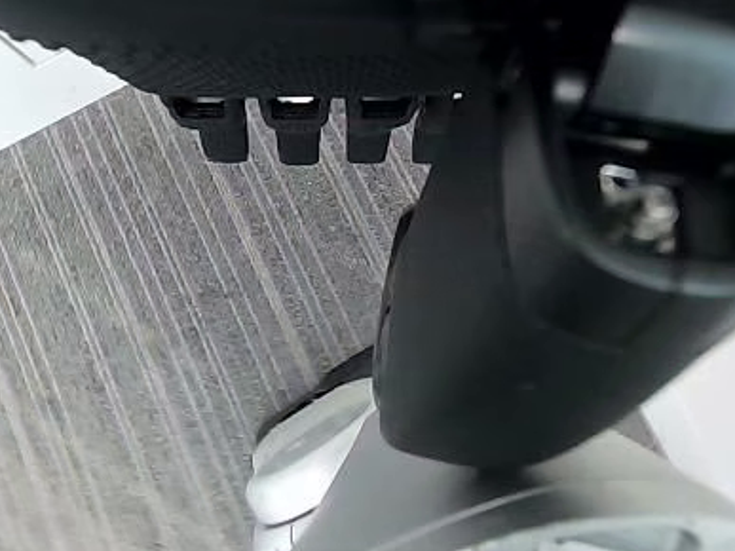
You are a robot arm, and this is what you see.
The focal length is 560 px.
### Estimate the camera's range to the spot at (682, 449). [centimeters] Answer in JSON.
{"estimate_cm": 51.9}

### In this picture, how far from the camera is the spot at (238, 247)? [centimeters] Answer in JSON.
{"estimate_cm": 59.5}

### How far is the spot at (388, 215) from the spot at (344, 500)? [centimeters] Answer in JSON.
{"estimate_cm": 50.6}

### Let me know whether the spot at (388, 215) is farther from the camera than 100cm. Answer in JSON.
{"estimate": false}

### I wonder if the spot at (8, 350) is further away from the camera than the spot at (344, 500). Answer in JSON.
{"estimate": true}

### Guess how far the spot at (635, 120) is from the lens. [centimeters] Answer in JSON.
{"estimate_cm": 5.0}

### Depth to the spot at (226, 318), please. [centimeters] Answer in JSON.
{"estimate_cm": 58.6}

